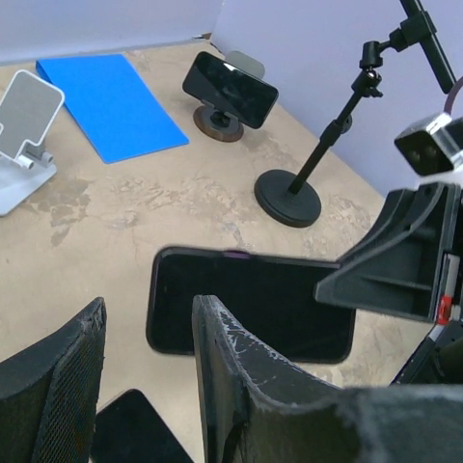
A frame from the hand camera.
the small phone stand at <220, 125> depth ... 71.4 centimeters
the black phone at <217, 84> long side ... 14.1 centimeters
farther object (the black phone at <217, 84> | the white folding stand at <10, 178>) ... the black phone
width (the black phone at <217, 84>) ... 6.8 centimeters
